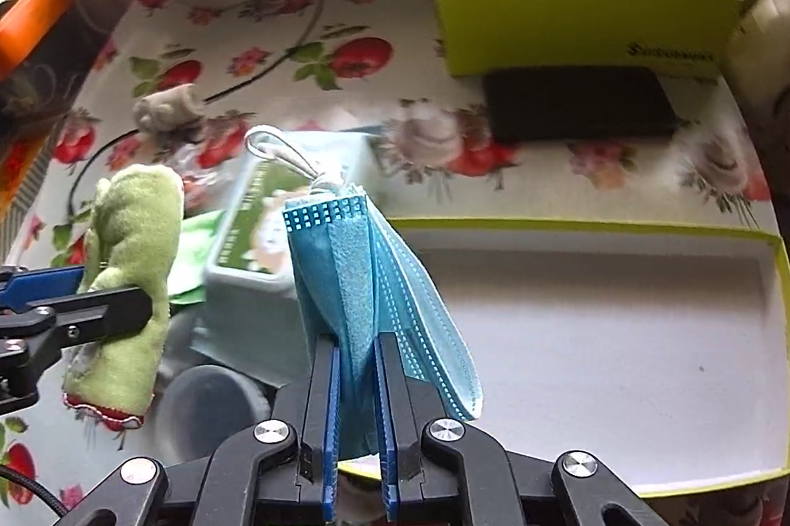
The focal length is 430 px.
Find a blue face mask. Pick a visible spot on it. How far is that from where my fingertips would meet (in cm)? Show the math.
Where the fingertips would meet: at (354, 353), depth ≈ 12.9 cm
Blue face mask: at (361, 282), depth ≈ 12.1 cm
Forward = object depth − fingertip depth = 12.1 − 12.9 = -0.8 cm
Right of the fingertips ≈ 0.2 cm
Down from the fingertips ≈ -2.3 cm
Straight-line distance = √(forward² + right² + down²) = √((-0.8)² + 0.2² + (-2.3)²) = 2.4 cm
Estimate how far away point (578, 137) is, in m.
0.29
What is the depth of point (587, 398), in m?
0.21
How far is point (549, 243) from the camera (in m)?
0.24
